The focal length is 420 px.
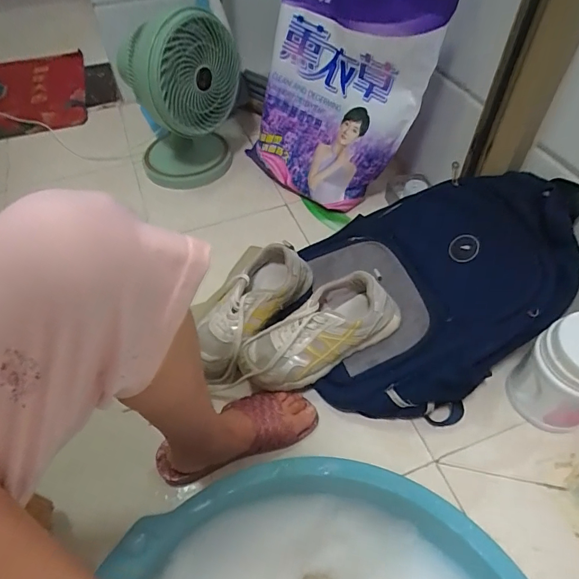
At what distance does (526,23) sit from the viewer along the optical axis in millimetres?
562

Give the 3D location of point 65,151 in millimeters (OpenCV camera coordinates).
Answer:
(-577, -354, 1092)

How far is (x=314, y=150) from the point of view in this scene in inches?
35.03

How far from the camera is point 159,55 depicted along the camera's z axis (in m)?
0.761

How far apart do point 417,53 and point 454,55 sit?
0.118m

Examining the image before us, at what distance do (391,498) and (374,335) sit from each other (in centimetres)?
27.7

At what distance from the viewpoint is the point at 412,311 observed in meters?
0.641

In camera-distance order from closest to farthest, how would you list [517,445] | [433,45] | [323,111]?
1. [517,445]
2. [433,45]
3. [323,111]

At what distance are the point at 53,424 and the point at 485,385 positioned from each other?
1.942 feet

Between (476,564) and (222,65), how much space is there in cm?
88.7

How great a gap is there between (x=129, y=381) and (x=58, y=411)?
50 millimetres

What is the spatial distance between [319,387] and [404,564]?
0.914ft

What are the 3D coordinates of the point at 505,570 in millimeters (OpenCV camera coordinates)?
(180, 234, 344)

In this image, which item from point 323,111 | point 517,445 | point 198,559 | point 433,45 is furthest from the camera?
point 323,111

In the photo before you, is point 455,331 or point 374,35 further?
point 374,35

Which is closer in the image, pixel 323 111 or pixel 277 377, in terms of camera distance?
pixel 277 377

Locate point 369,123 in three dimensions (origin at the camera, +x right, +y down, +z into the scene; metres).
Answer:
(0.154, -0.321, 0.817)

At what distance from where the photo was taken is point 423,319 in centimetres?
63.2

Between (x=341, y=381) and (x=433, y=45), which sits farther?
(x=433, y=45)

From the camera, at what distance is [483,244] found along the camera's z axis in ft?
2.193

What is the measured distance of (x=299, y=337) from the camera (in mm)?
608

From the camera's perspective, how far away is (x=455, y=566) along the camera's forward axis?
0.374 meters

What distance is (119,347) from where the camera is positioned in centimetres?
29.0
